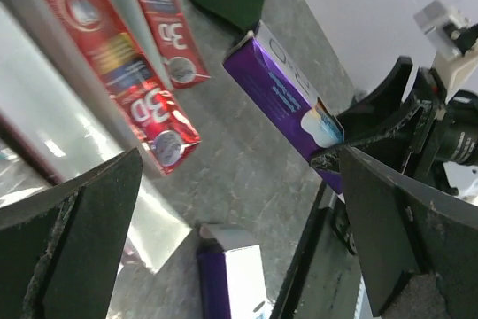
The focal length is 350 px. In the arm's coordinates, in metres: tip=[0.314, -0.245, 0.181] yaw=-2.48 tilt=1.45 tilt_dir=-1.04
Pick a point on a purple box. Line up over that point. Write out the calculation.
Purple box: pixel (234, 280)
Where the gripper would land: (77, 219)
Error right in the image ≈ 0.129 m
Error up in the image ≈ -0.037 m
Image right, in the arm's axes = (cos(yaw), sin(yaw)) = (cos(-2.48), sin(-2.48)) = (-0.789, -0.614)
Image up, in the arm's axes = (-sin(yaw), cos(yaw)) = (0.614, -0.789)
Move = error right × image right + error up × image up = 0.129 × (-0.789, -0.614) + (-0.037) × (0.614, -0.789) = (-0.124, -0.050) m
New position = tip + move = (0.314, -0.245) + (-0.124, -0.050) = (0.190, -0.295) m
Distance to move = √((-0.124)² + (-0.050)²) = 0.134 m
Already lined up (within 0.02 m)? 0.134 ≥ 0.02, so no
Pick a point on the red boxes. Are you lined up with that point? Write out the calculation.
Red boxes: pixel (106, 49)
Where the gripper would land: (77, 219)
Error right in the image ≈ -0.021 m, ignoring height (the point only appears right of the landing spot because of the viewpoint)
Error up in the image ≈ 0.124 m
Image right, in the arm's axes = (cos(yaw), sin(yaw)) = (cos(-2.48), sin(-2.48)) = (-0.789, -0.614)
Image up, in the arm's axes = (-sin(yaw), cos(yaw)) = (0.614, -0.789)
Move = error right × image right + error up × image up = -0.021 × (-0.789, -0.614) + 0.124 × (0.614, -0.789) = (0.093, -0.085) m
New position = tip + move = (0.314, -0.245) + (0.093, -0.085) = (0.407, -0.330) m
Distance to move = √(0.093² + (-0.085)²) = 0.126 m
Lined up (within 0.02 m)? 0.126 ≥ 0.02, so no
